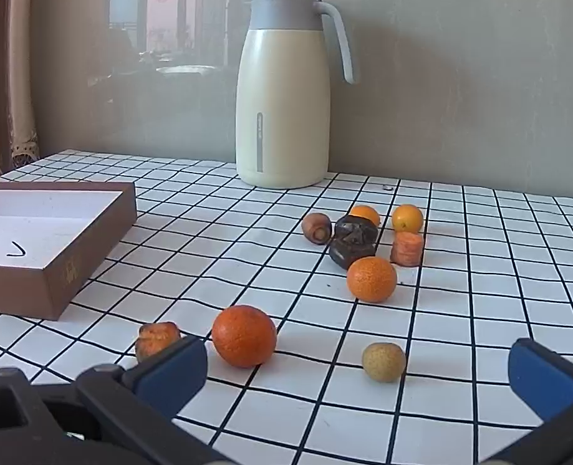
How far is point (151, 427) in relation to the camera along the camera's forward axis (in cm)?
7.0

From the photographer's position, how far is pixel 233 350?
11.30 inches

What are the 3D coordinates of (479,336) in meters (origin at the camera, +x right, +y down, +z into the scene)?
(0.143, 0.080, 0.322)

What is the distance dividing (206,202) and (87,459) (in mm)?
546

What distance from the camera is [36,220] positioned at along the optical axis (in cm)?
53.0

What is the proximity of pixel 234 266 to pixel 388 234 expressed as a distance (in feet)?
0.578

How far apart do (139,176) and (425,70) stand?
1.519ft

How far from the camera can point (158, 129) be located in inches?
32.32

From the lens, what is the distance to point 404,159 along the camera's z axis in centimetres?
69.5

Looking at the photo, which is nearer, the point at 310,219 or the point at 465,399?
the point at 465,399

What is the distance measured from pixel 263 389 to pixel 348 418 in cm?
5.8

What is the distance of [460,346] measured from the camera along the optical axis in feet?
1.026

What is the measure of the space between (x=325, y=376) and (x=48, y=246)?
0.345 meters

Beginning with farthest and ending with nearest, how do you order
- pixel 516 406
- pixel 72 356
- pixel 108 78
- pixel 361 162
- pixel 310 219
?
pixel 108 78, pixel 361 162, pixel 310 219, pixel 72 356, pixel 516 406

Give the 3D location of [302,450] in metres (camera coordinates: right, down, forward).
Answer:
(0.006, 0.118, 0.233)

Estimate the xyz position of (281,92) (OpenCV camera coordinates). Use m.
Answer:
(-0.010, -0.181, 0.587)

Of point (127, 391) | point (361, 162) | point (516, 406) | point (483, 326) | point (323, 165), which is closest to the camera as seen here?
point (127, 391)

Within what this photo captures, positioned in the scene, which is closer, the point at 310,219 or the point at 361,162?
the point at 310,219

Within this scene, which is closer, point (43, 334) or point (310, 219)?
point (43, 334)

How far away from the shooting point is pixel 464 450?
22.3 centimetres

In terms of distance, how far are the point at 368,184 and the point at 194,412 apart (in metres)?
0.473

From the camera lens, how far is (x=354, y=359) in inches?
12.09

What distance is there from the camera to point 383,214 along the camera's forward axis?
0.557m
